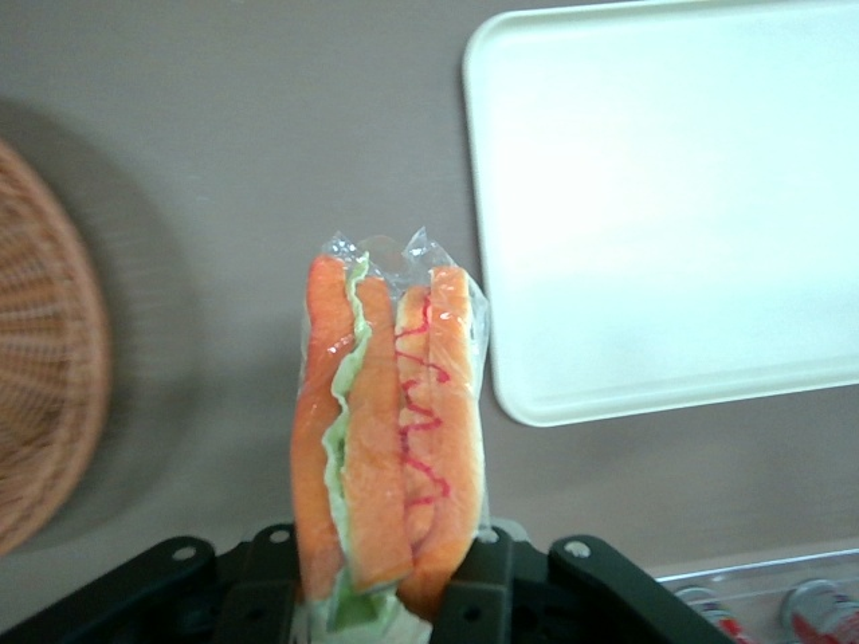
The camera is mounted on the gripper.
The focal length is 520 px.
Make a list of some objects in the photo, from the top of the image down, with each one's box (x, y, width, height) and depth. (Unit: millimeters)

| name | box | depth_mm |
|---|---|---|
| white tray | [464, 0, 395, 425] | 351 |
| brown wicker basket | [0, 141, 110, 413] | 319 |
| red and white can | [675, 586, 82, 58] | 393 |

